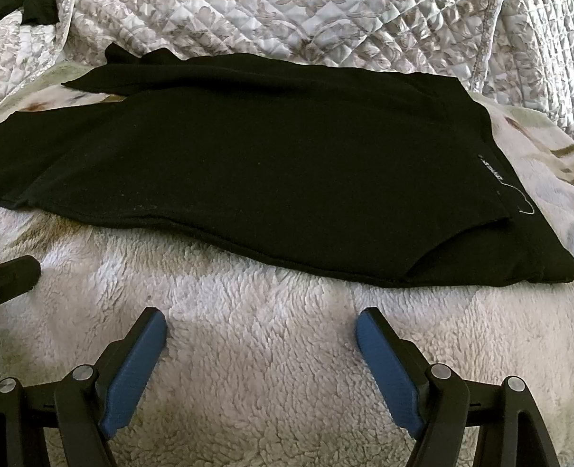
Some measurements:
**Question:** What's the length of the vector from the spot at (432, 125) to the spot at (260, 253) in inches? A rough figure will do. Answer in a sentence.
**Answer:** The actual distance between the spot at (432, 125) and the spot at (260, 253) is close to 8 inches.

**Question:** Which object lies further away from the lens, the spot at (277, 329) or the spot at (41, 210)? Answer in a sentence.
**Answer:** Depth comparison of the spot at (277, 329) and the spot at (41, 210): the farther is the spot at (41, 210).

**Question:** Is the spot at (162, 106) nearer the camera than the spot at (293, 456) is? (Y/N)
**Answer:** N

**Question:** Which has the lower depth value, the spot at (374, 20) or the spot at (260, 253)? Answer in a sentence.
**Answer:** Out of the spot at (374, 20) and the spot at (260, 253), closest to the camera is the spot at (260, 253).

**Question:** So is the spot at (432, 125) further from the camera than 4.2 inches, would you say? (Y/N)
**Answer:** Y

**Question:** What is the distance between the spot at (41, 210) and the spot at (374, 20), measured point to point in inches? A rough figure will do. Answer in a sentence.
**Answer:** The spot at (374, 20) lies at a distance from the spot at (41, 210) of about 18 inches.

